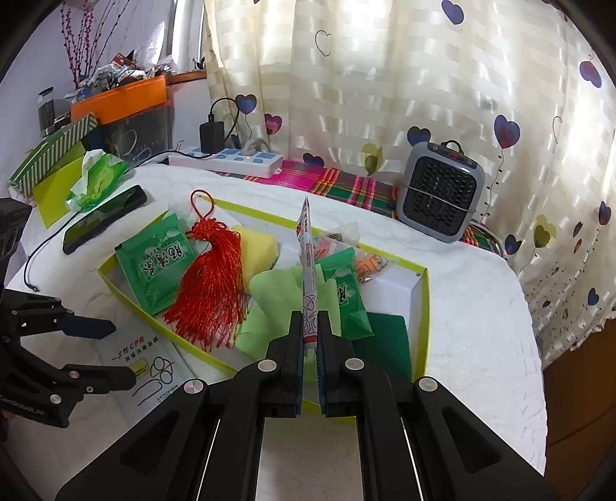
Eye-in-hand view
what is the distance from camera to the spot at [414, 296] minus the distance to the spot at [245, 279]
Answer in mm. Number only.
35
Need depth of the spot at [425, 197] from the camera. Answer in mm. Number only.
299
Locate the red tassel and estimate the distance from the camera (mm). It may not be in the frame, in which case answer "not visible".
[210, 285], 171mm
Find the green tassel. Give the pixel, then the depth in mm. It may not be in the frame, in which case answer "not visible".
not visible
